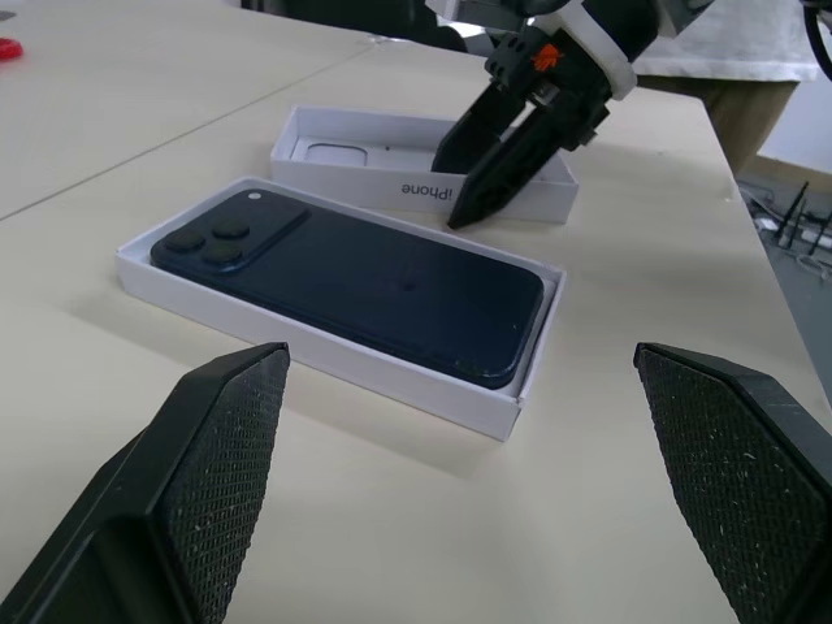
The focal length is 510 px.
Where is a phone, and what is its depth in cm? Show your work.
Position in the image: (255, 247)
Endpoints: (189, 223), (529, 336)
Size in pixels = √((529 − 189)² + (336 − 223)²) = 358 px
Real size ≈ 15.1 cm
Depth = focal length × real size / size in pixels = 510 × 15.1 / 358 = 21.5 cm
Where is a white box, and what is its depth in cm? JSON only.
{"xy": [489, 412], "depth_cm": 17.1}
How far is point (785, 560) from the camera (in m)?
0.061
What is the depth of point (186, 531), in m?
0.061
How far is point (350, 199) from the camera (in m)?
0.289
